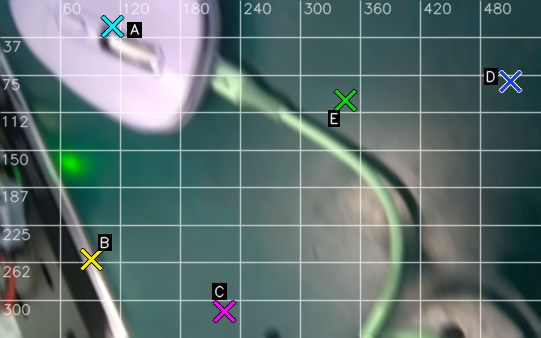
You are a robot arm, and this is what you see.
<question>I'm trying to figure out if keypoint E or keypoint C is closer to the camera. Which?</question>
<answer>Keypoint E.</answer>
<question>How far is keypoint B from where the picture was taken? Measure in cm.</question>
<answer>~23.0 cm.</answer>
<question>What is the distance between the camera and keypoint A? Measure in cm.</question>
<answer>~13.9 cm.</answer>
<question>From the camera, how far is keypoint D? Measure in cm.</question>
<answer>~9.2 cm.</answer>
